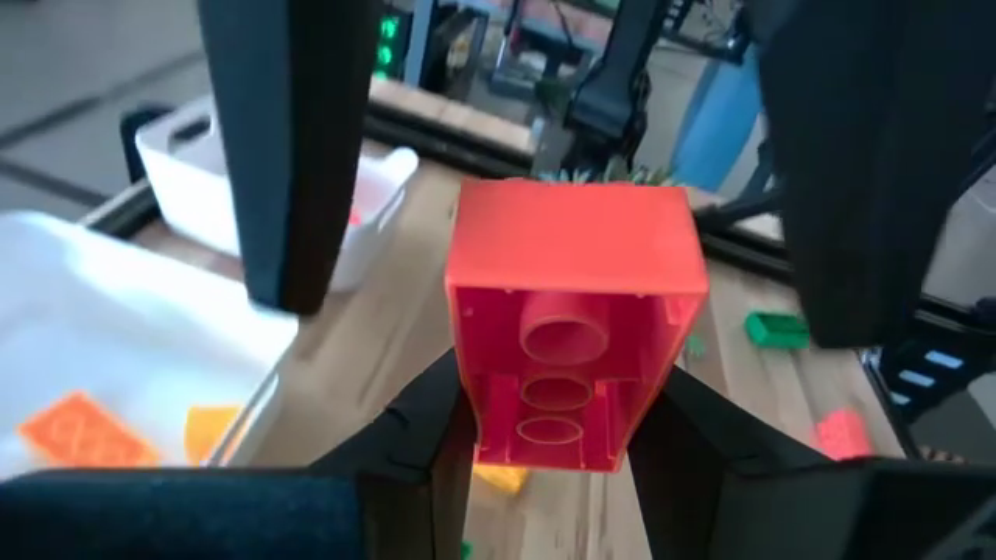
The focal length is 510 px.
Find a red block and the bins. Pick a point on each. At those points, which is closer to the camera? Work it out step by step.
Red block: at (568, 318), depth ≈ 6.6 cm
Bins: at (94, 336), depth ≈ 34.0 cm
Depths: 6.6 < 34.0
Closer: red block
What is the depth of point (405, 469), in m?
0.06
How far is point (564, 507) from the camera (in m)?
0.35
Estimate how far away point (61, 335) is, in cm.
33.4
